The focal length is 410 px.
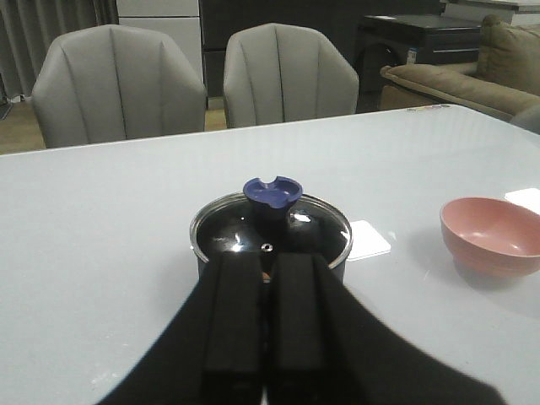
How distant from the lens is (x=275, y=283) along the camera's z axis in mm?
98

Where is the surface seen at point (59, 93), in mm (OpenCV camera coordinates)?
(-592, -254, 1170)

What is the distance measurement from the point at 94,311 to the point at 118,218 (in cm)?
19.2

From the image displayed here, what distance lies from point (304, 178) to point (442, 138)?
0.38 metres

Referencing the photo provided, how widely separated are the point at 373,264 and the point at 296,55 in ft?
3.44

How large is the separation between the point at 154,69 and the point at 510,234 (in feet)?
3.57

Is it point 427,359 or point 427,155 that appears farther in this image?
point 427,155

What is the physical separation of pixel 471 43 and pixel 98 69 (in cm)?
168.6

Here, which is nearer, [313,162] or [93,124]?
[313,162]

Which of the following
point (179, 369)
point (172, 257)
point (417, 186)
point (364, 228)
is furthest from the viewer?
point (417, 186)

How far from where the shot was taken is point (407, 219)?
0.62 meters

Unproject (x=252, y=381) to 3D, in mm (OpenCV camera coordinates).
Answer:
(-3, 34, 72)

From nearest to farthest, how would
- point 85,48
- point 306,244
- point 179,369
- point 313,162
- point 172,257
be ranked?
point 179,369, point 306,244, point 172,257, point 313,162, point 85,48

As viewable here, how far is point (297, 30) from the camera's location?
56.66 inches

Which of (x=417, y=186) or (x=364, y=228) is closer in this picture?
(x=364, y=228)

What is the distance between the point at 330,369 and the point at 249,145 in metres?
0.81

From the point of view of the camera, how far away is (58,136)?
118.2 centimetres

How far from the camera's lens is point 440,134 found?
0.95 meters

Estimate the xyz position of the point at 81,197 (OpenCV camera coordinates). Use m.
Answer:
(-0.306, 0.021, 0.674)

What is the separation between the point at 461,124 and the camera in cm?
101.4

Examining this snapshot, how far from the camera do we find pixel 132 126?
4.394 feet

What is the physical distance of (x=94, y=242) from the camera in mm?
563

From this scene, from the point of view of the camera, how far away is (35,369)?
38.7 centimetres
